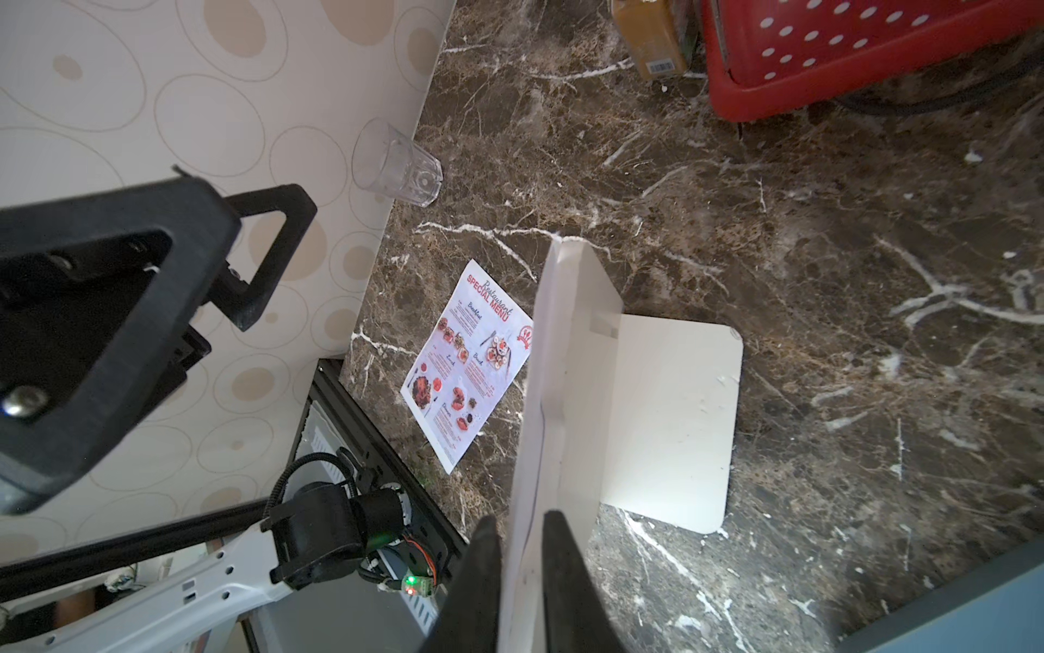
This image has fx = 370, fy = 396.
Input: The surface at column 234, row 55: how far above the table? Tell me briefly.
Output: Its height is 20.4 centimeters.
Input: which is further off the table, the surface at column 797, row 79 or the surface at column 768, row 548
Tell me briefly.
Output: The surface at column 797, row 79 is higher.
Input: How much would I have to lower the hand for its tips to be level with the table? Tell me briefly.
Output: The drop is 24.1 centimeters.
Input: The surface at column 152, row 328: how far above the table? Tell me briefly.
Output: Its height is 30.2 centimeters.
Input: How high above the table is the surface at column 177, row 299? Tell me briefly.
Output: It's 29.8 centimeters up.
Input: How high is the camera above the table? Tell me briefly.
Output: It's 32.2 centimeters up.
